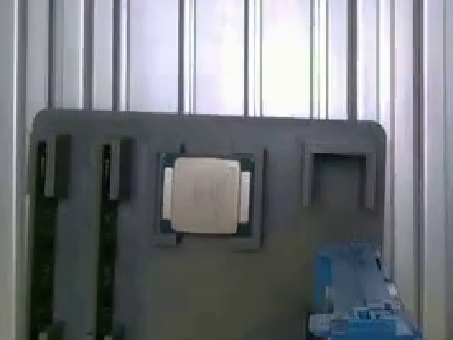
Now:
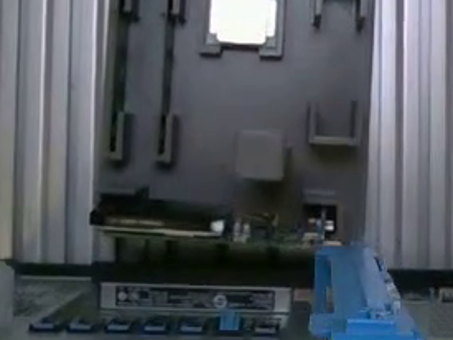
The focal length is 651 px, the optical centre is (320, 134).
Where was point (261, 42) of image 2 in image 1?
[231, 231]
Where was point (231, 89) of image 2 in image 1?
[193, 288]
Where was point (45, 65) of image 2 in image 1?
out of view
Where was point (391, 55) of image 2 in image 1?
[407, 234]
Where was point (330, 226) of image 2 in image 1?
out of view
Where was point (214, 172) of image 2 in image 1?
out of view
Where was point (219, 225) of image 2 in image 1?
out of view
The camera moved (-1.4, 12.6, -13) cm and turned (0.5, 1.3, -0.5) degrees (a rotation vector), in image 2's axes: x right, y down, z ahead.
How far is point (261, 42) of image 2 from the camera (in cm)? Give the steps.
In image 1: (231, 231)
Lens distortion: small
Corrected for the turn = (231, 231) rotated by (-0.5, -1.3, 0.5) degrees = (215, 236)
Shift in y = 236 - 42 = 194 px
Pixels from centre = 236 - 134 = 102 px
Depth = (focal length · move down - pixels from centre · move ahead) / shift = (651 · 12.6 - 102 · (-13)) / 194 = (8202.6 - (-1326)) / 194 = 9528.6 / 194 = 49.1 cm
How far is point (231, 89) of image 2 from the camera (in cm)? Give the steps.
In image 1: (193, 288)
Lens distortion: small
Corrected for the turn = (193, 288) rotated by (-0.5, -1.3, 0.5) degrees = (176, 294)
Shift in y = 294 - 89 = 205 px
Pixels from centre = 294 - 134 = 160 px
Depth = (focal length · move down - pixels from centre · move ahead) / shift = (651 · 12.6 - 160 · (-13)) / 205 = (8202.6 - (-2080)) / 205 = 10282.6 / 205 = 50.2 cm
